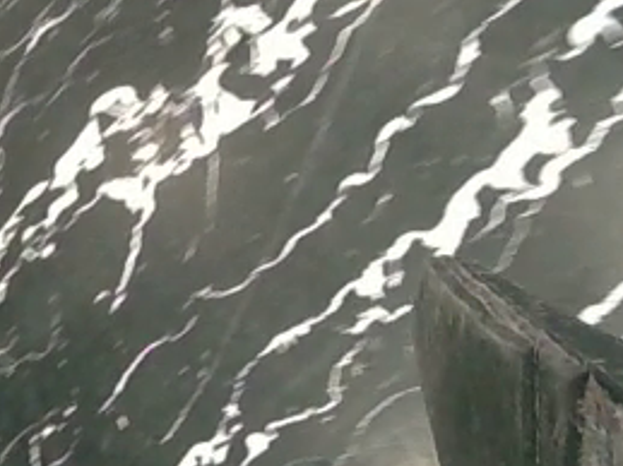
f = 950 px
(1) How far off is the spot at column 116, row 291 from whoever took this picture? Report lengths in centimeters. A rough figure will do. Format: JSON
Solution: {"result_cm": 37}
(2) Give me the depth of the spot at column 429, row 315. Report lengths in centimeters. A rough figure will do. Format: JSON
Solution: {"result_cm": 14}
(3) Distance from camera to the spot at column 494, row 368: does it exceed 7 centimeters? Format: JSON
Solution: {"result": true}
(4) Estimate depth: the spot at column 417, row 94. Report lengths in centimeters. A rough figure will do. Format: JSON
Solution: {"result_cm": 33}
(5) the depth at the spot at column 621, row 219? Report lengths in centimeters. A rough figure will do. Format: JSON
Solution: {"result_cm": 30}
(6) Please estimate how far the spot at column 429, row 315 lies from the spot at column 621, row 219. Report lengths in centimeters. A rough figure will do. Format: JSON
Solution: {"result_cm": 17}
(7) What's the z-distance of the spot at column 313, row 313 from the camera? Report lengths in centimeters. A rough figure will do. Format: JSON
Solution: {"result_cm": 34}
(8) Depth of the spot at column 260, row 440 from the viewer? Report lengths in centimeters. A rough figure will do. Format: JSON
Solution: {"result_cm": 34}
